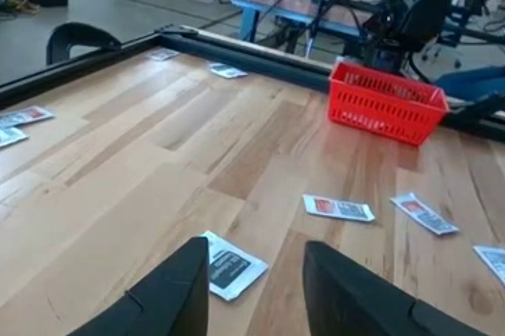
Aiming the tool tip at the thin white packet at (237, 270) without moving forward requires 0.0 inches to the left and 4.4 inches down.
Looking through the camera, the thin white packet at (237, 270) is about 12.8 inches away.
